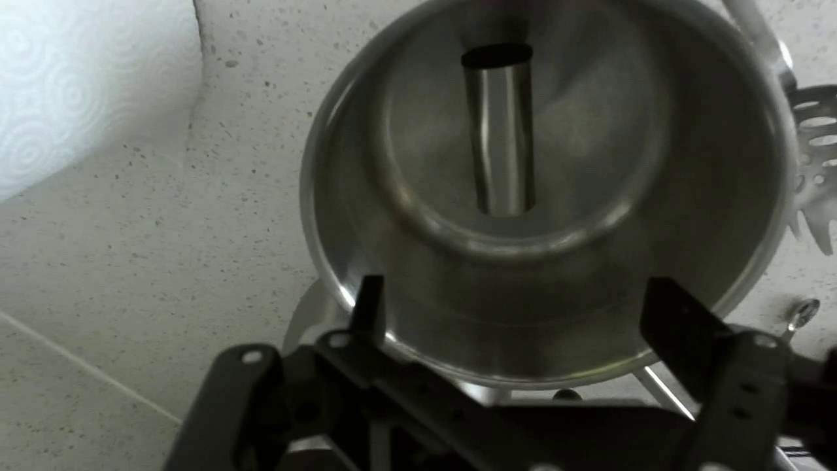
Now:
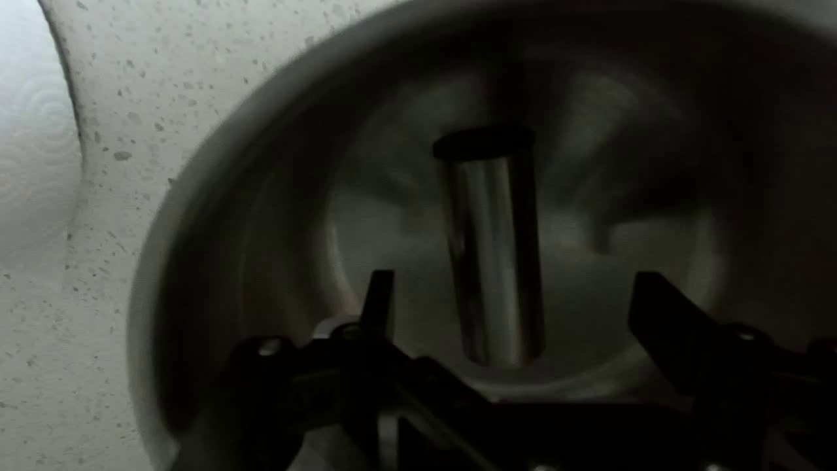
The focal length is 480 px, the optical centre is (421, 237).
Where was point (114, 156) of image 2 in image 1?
[225, 64]
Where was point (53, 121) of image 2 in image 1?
[189, 36]
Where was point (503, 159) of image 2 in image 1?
[509, 69]
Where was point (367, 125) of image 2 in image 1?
[413, 42]
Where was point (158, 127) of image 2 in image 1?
[259, 42]
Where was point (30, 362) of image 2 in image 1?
[157, 222]
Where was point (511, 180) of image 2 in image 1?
[515, 83]
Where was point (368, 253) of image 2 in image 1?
[411, 139]
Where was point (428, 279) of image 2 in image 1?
[454, 158]
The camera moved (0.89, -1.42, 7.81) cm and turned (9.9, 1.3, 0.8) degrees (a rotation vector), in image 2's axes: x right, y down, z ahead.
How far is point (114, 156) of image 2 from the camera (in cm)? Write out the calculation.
In image 1: (225, 64)
Lens distortion: small
Corrected for the turn = (225, 64) rotated by (-9.9, -1.3, -0.8) degrees = (220, 155)
Disparity in x = 220 − 114 = 106 px
Pixels from centre = 220 − 421 = -201 px
Depth = (focal length × move right − pixels from centre × move ahead) / disparity = (480 × 0.89 − (-201) × 7.81) / 106 = (427.2 − (-1569.81)) / 106 = 1997.01 / 106 = 18.8 cm
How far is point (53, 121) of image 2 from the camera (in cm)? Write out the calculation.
In image 1: (189, 36)
Lens distortion: small
Corrected for the turn = (189, 36) rotated by (-9.9, -1.3, -0.8) degrees = (186, 129)
Disparity in x = 186 − 53 = 133 px
Pixels from centre = 186 − 421 = -235 px
Depth = (focal length × move right − pixels from centre × move ahead) / disparity = (480 × 0.89 − (-235) × 7.81) / 133 = (427.2 − (-1835.35)) / 133 = 2262.55 / 133 = 17.0 cm
